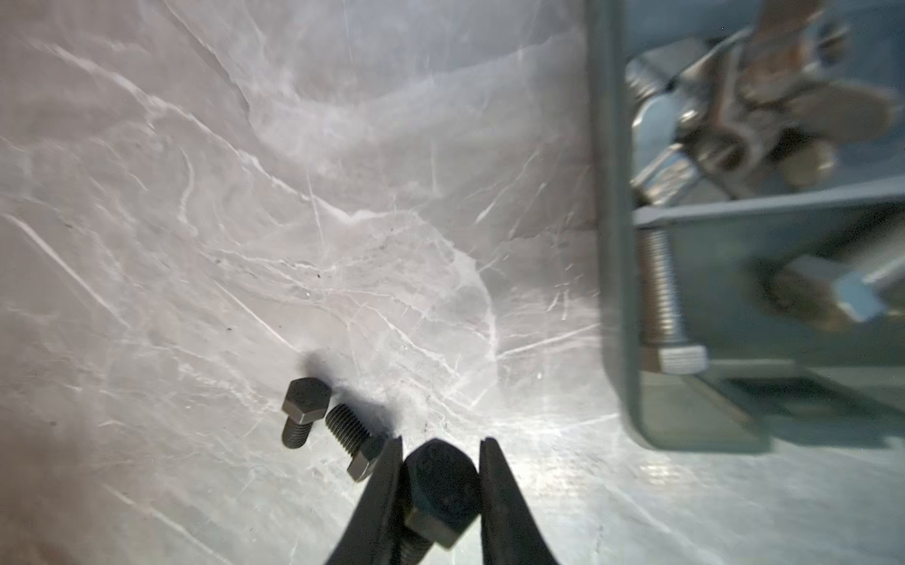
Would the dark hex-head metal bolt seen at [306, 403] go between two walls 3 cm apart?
Yep.
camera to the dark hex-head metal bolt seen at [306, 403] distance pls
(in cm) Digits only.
16.0
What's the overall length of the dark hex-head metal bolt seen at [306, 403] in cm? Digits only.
3.7
